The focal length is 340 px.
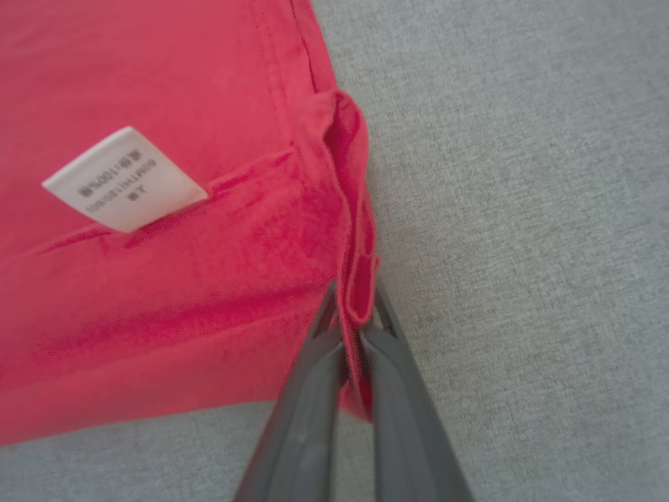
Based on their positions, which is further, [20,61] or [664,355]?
[20,61]

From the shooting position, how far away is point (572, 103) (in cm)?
11.7

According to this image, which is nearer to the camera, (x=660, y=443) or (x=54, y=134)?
(x=660, y=443)

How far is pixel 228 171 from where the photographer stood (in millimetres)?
135

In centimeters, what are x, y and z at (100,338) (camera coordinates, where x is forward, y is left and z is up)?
(12.9, 8.5, -3.2)

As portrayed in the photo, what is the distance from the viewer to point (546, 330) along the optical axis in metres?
0.099

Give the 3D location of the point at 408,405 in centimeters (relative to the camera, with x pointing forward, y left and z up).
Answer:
(6.0, -1.4, -2.9)

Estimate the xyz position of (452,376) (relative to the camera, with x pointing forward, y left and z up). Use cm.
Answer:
(10.1, -3.7, -3.9)

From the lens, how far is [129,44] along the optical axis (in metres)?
0.159

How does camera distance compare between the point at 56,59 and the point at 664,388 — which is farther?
the point at 56,59

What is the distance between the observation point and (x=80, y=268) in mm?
133

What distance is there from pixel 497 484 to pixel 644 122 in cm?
13.1

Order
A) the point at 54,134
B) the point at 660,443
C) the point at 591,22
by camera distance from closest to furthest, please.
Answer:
the point at 660,443 < the point at 591,22 < the point at 54,134

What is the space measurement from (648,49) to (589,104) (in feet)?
0.117

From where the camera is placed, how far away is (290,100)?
141 millimetres

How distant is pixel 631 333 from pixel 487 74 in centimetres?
10.2

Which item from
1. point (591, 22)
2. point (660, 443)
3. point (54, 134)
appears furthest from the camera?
point (54, 134)

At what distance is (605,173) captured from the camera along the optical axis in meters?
0.108

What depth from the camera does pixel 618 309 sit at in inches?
3.80

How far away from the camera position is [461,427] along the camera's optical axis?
3.83 inches

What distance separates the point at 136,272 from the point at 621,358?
0.164 m

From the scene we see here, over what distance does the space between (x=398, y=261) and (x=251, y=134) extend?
7.6 centimetres

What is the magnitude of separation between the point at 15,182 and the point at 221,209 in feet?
0.304
